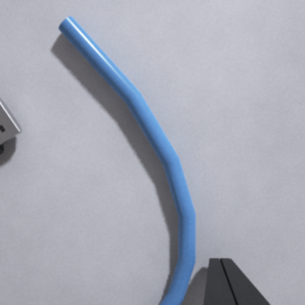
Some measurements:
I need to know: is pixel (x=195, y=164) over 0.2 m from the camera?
No
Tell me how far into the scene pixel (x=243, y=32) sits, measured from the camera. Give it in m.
0.116 m
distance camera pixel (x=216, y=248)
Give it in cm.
12.1 cm
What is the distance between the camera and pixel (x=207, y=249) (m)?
0.121 m
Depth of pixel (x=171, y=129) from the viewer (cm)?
11.7 cm
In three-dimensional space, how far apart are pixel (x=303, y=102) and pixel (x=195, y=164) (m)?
0.044 m
